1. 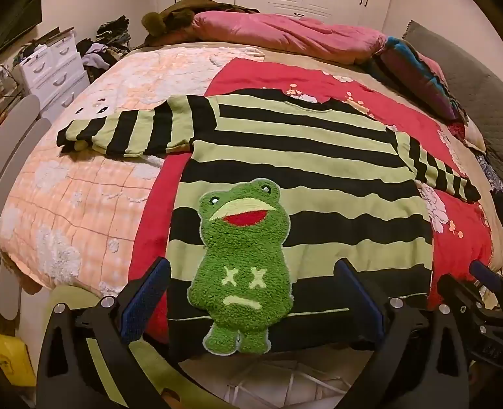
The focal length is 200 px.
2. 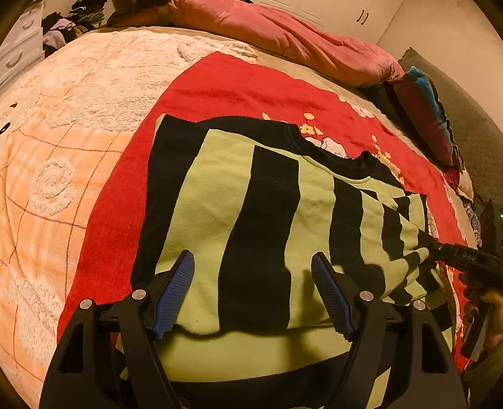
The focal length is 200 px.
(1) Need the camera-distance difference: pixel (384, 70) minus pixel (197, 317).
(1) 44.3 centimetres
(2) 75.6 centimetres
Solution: 1
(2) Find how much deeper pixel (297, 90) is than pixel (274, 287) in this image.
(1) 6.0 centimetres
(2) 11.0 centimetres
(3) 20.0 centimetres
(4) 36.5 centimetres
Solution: 3
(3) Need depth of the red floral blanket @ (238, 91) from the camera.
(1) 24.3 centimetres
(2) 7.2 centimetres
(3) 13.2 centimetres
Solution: 1
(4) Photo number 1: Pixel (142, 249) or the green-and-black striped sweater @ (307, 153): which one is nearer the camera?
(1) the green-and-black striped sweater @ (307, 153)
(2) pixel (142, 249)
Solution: 2
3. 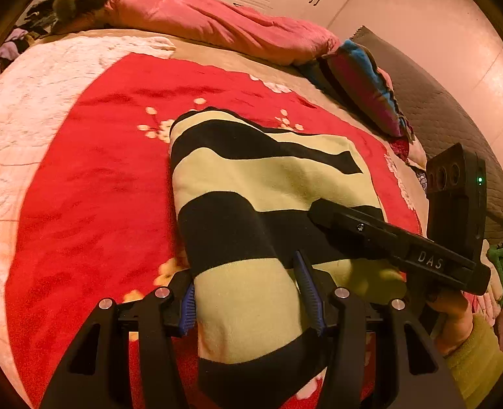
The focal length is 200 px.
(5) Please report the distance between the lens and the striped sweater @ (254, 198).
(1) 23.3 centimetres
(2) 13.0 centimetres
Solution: 2
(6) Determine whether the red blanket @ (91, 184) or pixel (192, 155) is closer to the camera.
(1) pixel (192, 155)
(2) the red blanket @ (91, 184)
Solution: 1
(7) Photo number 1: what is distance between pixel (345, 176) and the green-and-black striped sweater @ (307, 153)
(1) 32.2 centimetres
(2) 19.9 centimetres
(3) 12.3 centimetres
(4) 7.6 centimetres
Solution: 4
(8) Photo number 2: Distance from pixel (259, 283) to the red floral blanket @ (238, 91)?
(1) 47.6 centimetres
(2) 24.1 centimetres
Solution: 2
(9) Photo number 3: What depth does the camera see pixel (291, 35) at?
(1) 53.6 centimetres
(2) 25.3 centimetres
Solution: 1
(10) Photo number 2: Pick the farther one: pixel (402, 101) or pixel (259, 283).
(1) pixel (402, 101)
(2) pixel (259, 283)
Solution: 1
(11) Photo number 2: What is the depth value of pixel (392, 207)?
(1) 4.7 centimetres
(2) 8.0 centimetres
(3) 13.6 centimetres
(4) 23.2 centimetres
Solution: 4
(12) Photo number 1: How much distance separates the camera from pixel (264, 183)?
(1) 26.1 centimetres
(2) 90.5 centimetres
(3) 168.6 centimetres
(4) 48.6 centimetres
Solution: 1
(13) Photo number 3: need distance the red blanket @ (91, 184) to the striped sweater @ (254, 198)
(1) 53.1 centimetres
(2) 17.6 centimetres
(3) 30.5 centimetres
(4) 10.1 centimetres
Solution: 2
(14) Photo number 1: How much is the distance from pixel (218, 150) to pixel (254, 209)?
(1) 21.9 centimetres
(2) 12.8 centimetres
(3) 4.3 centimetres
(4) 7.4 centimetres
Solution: 2
